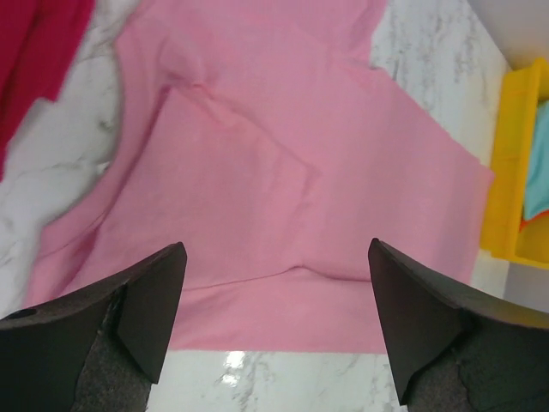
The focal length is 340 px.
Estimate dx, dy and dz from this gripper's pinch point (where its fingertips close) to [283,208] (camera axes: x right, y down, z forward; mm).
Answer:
(6, -18, 198)

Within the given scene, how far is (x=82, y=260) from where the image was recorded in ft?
0.794

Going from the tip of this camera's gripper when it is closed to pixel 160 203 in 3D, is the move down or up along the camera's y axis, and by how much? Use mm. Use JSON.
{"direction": "up", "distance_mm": 21}

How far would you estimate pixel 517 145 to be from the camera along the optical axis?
595 millimetres

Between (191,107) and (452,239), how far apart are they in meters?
0.481

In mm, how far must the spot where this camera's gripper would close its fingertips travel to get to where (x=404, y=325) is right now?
62

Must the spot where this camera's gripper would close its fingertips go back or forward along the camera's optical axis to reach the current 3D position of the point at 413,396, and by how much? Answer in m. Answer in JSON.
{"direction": "back", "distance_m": 0.050}

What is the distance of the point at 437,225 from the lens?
0.532 m

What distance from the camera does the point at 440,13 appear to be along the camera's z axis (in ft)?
1.636

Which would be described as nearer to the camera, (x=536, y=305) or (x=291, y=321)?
(x=291, y=321)

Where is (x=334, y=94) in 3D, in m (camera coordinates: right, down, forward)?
(0.062, -0.127, 0.379)

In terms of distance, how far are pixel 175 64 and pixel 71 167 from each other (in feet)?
0.375

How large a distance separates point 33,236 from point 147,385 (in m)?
0.175

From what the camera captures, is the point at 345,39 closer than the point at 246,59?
No

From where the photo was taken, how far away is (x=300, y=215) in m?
0.362

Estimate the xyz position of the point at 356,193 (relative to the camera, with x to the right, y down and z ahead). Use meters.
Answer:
(0.094, -0.017, 0.412)

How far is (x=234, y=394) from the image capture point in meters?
0.328

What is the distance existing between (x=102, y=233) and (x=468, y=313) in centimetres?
24.7

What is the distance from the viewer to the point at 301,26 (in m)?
0.346

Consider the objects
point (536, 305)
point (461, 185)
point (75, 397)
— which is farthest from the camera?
point (536, 305)

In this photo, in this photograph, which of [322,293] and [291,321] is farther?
[322,293]

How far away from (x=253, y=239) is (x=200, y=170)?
8.5 centimetres

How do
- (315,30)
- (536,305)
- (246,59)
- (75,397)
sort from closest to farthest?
(75,397), (246,59), (315,30), (536,305)

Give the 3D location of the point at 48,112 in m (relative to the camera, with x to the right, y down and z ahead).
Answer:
(-0.156, -0.064, 0.225)

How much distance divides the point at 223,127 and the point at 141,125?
0.231 ft

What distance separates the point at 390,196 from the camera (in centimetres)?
45.3

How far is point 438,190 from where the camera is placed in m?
0.527
